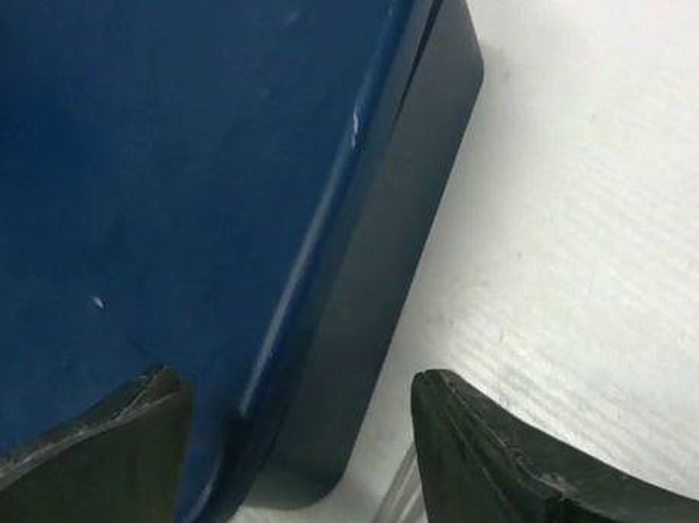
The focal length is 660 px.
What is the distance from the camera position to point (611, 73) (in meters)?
0.22

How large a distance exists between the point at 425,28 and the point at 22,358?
149 mm

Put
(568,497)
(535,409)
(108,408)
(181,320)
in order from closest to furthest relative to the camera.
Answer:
(568,497), (108,408), (181,320), (535,409)

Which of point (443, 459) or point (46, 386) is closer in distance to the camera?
point (443, 459)

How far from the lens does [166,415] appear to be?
4.87 inches

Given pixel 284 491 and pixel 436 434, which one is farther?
pixel 284 491

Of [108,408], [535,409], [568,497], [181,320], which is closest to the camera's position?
[568,497]

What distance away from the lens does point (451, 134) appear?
22.2cm

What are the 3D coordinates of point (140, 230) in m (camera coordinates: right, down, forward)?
(-0.059, -0.009, 0.185)

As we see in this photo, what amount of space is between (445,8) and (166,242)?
10.3 cm

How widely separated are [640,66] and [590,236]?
0.200 feet

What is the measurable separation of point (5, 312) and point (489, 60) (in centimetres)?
18.5

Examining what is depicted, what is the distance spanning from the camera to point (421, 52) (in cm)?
18.6

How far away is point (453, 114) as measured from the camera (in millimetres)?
219

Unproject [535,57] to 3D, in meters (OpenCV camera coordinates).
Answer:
(0.064, -0.071, 0.237)

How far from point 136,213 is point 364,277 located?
0.223 feet

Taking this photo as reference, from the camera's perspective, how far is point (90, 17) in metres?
0.23

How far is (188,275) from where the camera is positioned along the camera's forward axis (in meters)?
0.17

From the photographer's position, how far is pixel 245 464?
0.16 m

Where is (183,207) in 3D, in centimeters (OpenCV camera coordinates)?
(-4.6, -1.5, 18.2)

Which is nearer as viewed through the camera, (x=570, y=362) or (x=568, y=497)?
(x=568, y=497)

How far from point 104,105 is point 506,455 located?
0.562 ft

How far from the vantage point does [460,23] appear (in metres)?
0.21
